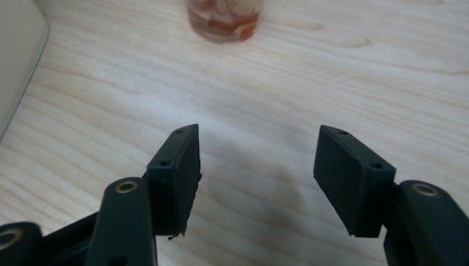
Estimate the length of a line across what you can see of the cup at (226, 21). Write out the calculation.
Real size ≈ 4.5 cm
Edges: (189, 21), (259, 21)
Size in pixels = 259 - 189 = 70 px
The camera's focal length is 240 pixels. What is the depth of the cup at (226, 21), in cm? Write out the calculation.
Distance from the camera = focal length × real size / size in pixels = 240 × 4.5 / 70 = 15.4 cm
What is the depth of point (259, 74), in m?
0.15
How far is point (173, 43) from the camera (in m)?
0.15
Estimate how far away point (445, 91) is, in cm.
14.6
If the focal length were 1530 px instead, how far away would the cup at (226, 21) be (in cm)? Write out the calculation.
Distance from the camera = focal length × real size / size in pixels = 1530 × 4.5 / 70 = 98.4 cm
